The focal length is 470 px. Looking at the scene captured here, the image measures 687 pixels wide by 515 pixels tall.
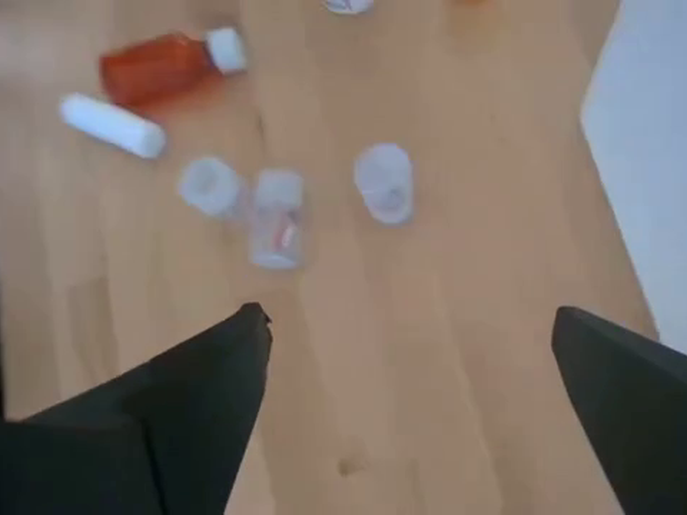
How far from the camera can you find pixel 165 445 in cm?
6.4

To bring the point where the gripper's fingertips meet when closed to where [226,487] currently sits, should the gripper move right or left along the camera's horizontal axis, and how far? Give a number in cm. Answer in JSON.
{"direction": "left", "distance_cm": 3.8}

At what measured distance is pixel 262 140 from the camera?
1.133ft

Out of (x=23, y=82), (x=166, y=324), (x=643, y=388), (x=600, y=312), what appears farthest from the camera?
(x=23, y=82)

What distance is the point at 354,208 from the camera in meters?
0.322

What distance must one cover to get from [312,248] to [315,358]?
0.074 meters

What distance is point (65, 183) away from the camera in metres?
0.372

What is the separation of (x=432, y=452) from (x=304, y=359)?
100mm

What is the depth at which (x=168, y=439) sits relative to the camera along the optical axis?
2.53 inches

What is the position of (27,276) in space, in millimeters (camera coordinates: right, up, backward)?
(-236, -14, -362)

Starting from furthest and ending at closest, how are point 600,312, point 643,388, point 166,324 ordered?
point 166,324 → point 600,312 → point 643,388

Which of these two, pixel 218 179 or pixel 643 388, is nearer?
pixel 643 388

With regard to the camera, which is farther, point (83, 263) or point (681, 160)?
point (83, 263)

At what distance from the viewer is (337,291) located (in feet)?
1.027

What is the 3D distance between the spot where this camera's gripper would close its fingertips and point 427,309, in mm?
195

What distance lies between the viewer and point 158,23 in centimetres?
38.4

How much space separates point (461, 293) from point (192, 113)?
0.241m

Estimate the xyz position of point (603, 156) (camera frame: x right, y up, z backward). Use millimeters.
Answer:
(163, 63, -282)

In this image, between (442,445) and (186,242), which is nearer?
(442,445)

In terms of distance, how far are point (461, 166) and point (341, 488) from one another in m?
0.222

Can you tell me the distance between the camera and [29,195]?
376 mm

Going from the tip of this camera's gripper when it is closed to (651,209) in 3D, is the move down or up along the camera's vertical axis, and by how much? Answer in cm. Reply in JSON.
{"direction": "up", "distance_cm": 4.4}

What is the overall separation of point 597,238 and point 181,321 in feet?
0.929

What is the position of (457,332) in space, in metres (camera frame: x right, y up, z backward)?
(0.072, -0.048, -0.292)

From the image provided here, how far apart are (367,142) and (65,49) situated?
0.893 feet

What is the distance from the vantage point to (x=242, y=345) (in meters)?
0.088

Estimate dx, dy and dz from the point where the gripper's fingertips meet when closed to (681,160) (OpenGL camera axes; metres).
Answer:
(0.132, 0.061, -0.087)
